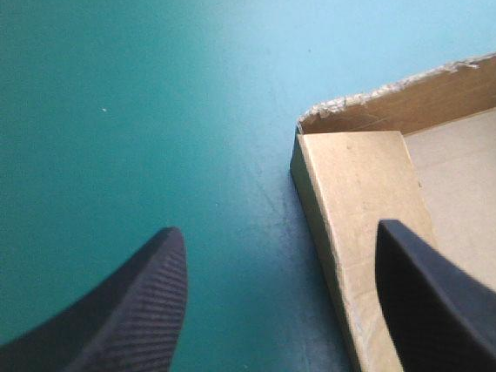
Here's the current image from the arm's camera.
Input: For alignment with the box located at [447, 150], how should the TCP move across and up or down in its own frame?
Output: right: 138mm, down: 57mm
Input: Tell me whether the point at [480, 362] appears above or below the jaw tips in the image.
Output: below
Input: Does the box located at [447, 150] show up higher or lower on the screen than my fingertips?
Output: higher
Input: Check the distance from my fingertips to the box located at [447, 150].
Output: 265mm
